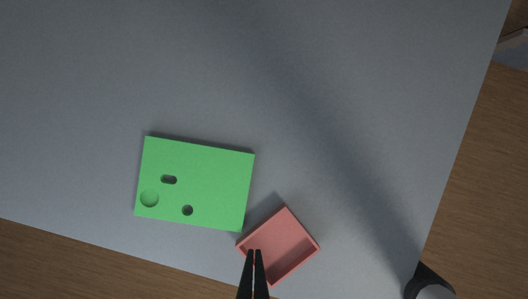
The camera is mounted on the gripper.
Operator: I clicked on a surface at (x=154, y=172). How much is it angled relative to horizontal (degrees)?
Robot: 0 degrees
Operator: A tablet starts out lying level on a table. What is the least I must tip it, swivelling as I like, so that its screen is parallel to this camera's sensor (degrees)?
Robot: 3 degrees
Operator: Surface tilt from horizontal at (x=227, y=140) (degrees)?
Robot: 0 degrees
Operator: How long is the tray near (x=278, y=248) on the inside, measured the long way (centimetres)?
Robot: 10.6cm
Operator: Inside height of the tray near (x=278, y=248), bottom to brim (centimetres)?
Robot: 2.1cm
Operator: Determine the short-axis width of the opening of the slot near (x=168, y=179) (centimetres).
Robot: 1.6cm
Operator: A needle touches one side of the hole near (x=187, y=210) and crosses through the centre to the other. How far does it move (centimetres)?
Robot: 2.1cm
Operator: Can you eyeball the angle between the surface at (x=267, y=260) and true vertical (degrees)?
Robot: 90 degrees
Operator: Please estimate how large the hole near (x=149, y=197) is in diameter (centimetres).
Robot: 3.5cm
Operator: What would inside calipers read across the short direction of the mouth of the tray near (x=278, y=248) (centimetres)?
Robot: 9.3cm
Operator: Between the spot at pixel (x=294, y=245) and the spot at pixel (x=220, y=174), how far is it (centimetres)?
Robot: 19.4cm
